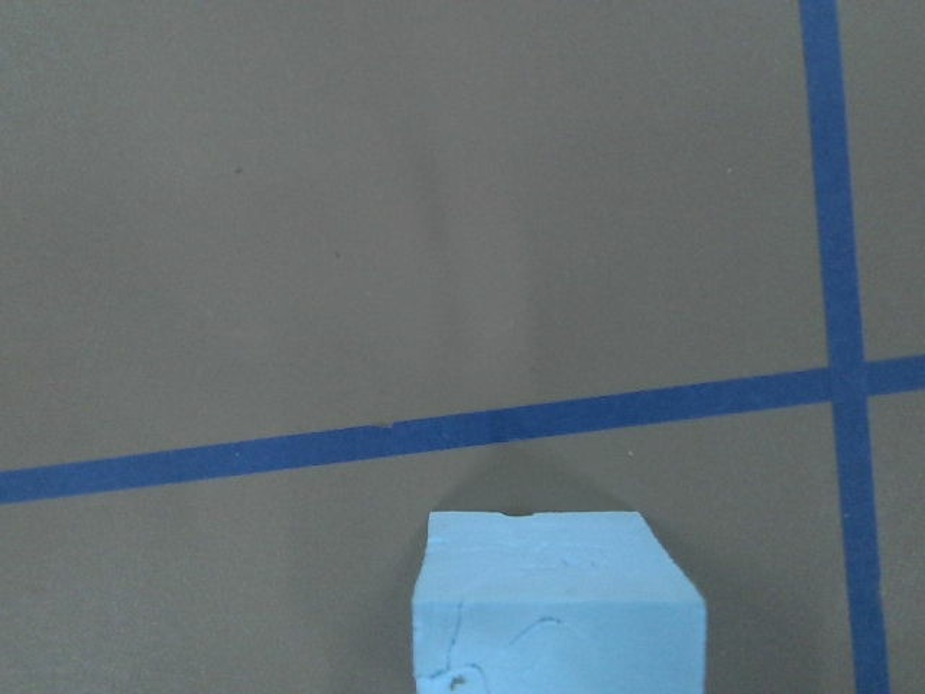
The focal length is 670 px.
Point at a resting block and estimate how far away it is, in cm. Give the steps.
Location: (541, 603)
Endpoints: (412, 602), (703, 602)
Apparent size = 703 - 412 = 291 px
Real size: about 6.0 cm
Distance from the camera = focal length * real size / apparent size = 670 * 6.0 / 291 = 13.8 cm
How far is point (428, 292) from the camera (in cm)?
19.2
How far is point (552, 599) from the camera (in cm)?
14.0
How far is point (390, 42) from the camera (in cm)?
18.6
